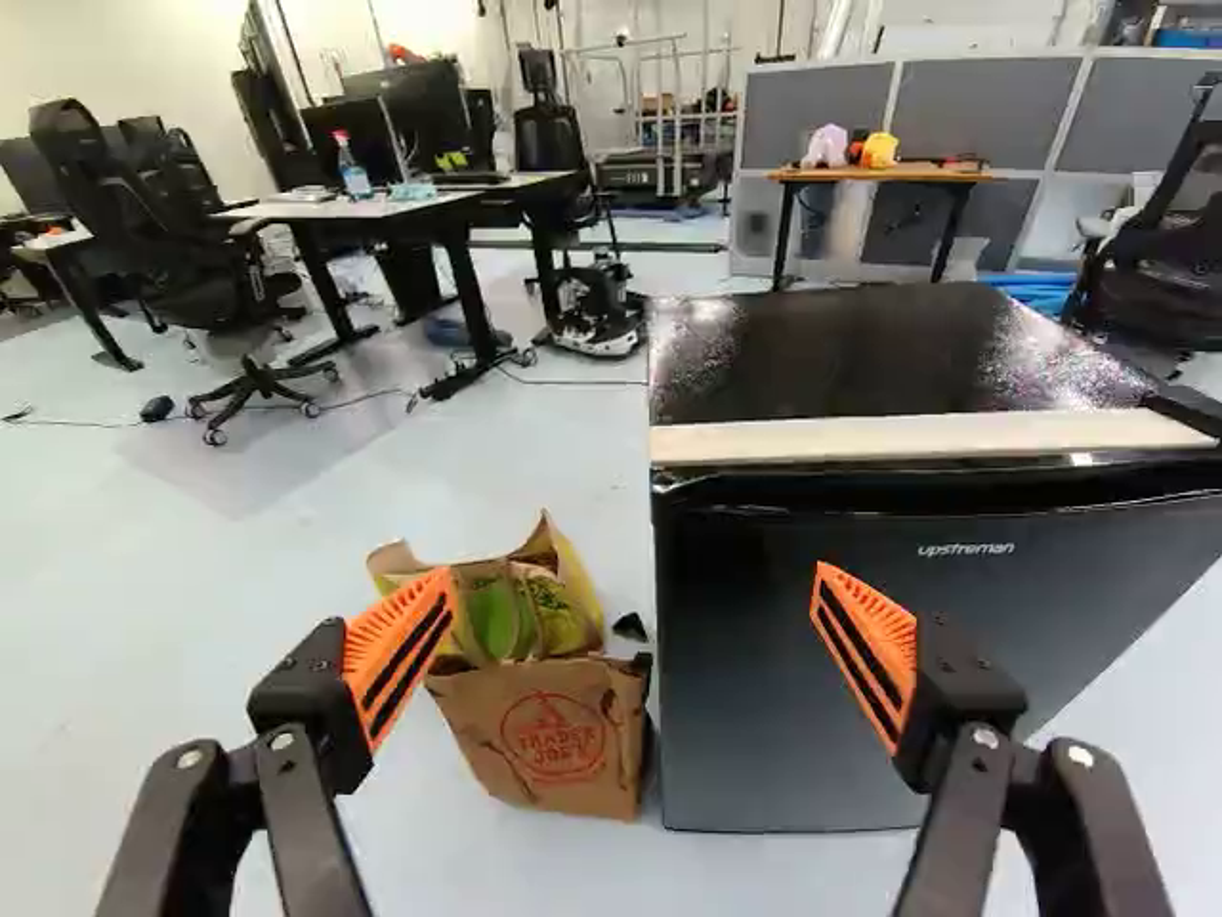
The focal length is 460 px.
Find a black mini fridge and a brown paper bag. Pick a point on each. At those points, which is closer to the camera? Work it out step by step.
Black mini fridge: pixel (755, 669), depth ≈ 44.1 cm
Brown paper bag: pixel (554, 734), depth ≈ 76.5 cm
Compare the depths: 44.1 < 76.5
Answer: black mini fridge
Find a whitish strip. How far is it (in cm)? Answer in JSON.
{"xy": [917, 438], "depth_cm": 33.8}
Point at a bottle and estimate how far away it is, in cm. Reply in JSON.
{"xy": [354, 176], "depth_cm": 186.1}
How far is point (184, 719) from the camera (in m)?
0.996
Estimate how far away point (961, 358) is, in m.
0.434
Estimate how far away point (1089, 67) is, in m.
2.004
